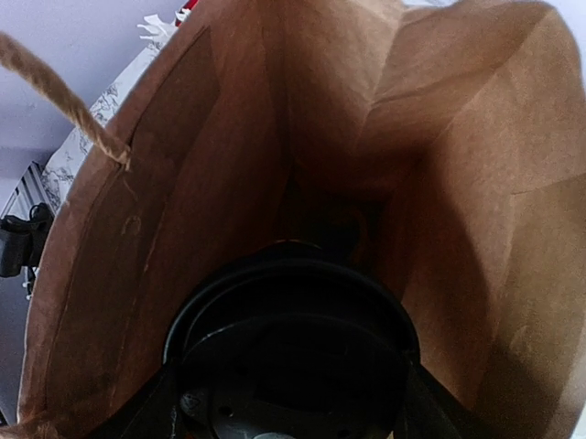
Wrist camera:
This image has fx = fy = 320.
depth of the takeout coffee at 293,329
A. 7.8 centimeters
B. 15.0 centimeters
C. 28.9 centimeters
A. 7.8 centimeters
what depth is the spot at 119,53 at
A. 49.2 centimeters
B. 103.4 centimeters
A. 49.2 centimeters
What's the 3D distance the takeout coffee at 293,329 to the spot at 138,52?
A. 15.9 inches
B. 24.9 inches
B. 24.9 inches
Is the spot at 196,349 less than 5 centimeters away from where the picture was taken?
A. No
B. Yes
A. No
